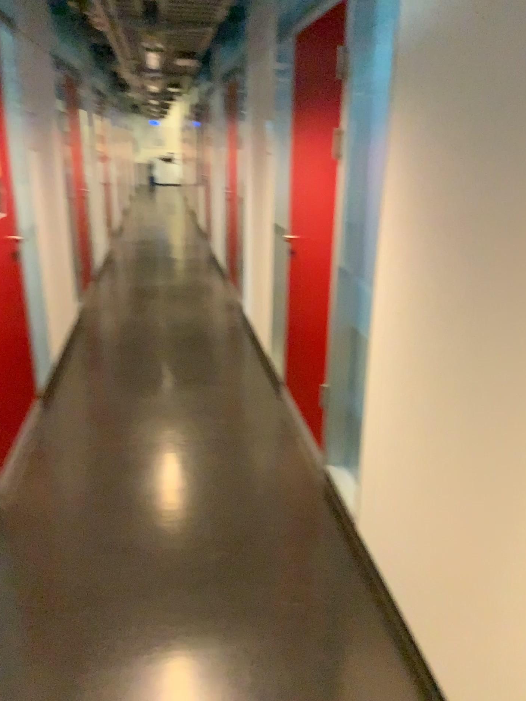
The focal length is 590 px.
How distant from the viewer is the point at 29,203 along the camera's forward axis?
305 centimetres

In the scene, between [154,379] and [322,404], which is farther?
[154,379]

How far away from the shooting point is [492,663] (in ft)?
4.75

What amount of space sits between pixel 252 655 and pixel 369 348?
1.13m

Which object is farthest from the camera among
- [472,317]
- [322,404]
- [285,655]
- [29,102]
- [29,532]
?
[29,102]

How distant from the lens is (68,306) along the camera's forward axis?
16.2ft

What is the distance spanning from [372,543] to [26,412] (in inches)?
73.3

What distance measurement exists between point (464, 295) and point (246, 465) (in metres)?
1.80

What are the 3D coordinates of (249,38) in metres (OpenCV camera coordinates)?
(-0.11, -2.48, 4.65)

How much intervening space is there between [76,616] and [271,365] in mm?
2537

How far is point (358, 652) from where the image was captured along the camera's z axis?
1.91 m

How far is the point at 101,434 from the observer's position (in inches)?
130

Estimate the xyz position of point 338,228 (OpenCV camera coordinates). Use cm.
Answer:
(33, -53, 254)

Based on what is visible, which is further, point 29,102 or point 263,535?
point 29,102

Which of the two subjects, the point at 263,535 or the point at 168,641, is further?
the point at 263,535

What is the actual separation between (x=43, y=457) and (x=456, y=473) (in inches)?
87.4

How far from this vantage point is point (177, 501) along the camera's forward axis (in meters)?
2.72

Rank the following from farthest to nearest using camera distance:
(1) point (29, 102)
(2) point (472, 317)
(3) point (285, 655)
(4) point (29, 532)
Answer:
(1) point (29, 102)
(4) point (29, 532)
(3) point (285, 655)
(2) point (472, 317)

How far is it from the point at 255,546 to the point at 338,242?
1.33 meters

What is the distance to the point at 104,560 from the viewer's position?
232 centimetres

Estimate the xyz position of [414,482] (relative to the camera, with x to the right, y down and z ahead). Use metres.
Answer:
(0.48, 0.42, 1.89)

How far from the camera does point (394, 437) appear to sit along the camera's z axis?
2.04 meters

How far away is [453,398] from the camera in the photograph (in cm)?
159
